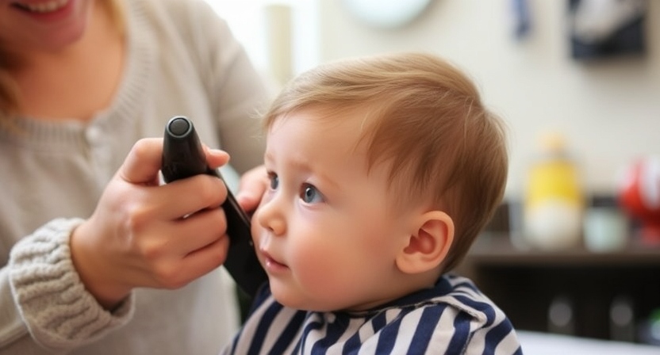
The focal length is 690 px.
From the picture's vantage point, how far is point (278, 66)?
2.10 m

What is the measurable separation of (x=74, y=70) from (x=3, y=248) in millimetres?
233

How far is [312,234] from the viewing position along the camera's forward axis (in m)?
0.61

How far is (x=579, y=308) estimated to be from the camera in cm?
179

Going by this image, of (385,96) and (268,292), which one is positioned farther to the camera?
(268,292)

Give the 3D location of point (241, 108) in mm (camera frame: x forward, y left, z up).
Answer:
(914, 117, 92)

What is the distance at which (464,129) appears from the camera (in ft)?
2.07

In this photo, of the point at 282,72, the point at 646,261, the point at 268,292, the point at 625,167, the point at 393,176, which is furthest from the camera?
the point at 282,72

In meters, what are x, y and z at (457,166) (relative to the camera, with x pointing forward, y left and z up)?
(0.63, -0.12, 0.01)

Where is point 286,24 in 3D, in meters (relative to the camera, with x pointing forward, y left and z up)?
(2.13, 0.13, 0.47)

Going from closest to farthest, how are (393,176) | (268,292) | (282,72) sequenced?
1. (393,176)
2. (268,292)
3. (282,72)

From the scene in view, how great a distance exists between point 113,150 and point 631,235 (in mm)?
1270

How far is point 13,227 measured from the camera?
78 centimetres

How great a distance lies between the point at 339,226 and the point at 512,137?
4.40ft

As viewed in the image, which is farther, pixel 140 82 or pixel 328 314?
pixel 140 82

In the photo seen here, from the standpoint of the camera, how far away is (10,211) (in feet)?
2.55

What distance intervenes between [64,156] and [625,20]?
56.5 inches

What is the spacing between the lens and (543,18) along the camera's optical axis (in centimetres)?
187

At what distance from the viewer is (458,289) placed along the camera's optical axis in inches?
26.6

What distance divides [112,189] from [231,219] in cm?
11

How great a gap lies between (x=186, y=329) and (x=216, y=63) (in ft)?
1.15

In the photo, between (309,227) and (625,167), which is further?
(625,167)

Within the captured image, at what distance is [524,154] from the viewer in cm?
192
